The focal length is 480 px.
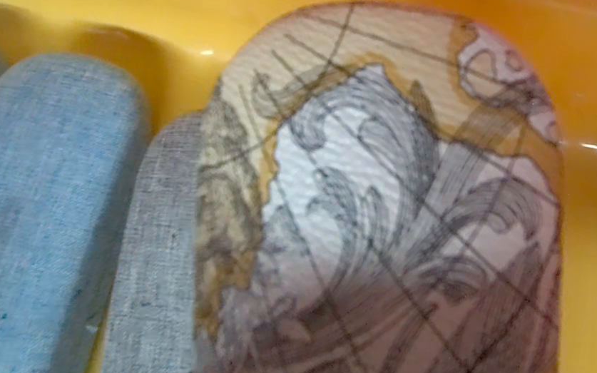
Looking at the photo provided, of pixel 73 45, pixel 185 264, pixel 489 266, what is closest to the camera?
pixel 489 266

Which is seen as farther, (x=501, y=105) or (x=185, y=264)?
(x=185, y=264)

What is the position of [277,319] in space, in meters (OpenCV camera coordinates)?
(-0.002, 0.016, 0.069)

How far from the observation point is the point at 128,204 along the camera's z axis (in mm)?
176

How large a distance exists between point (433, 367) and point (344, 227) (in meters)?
0.02

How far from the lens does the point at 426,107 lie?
0.07 metres

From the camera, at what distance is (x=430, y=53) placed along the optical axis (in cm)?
7.0

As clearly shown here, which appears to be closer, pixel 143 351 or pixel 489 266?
pixel 489 266

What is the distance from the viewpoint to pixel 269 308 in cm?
6.9

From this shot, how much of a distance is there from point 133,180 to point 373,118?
0.413ft

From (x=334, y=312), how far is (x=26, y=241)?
14.1 centimetres

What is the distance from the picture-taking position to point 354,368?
66 mm

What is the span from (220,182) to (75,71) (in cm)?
13.1

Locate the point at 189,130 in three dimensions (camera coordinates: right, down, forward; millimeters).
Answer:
(-35, -18, 166)

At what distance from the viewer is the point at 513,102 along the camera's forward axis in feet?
0.22

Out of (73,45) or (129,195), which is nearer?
(129,195)

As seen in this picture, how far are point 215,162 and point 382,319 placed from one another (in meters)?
0.03

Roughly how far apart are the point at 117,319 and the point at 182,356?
0.03 m

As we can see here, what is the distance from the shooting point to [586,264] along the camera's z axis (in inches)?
6.50

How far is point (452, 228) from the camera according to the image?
64 millimetres

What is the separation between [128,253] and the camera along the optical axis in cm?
16.8

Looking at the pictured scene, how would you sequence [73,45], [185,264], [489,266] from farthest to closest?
[73,45], [185,264], [489,266]

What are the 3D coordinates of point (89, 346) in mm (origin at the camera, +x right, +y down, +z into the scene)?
(-69, 49, 185)
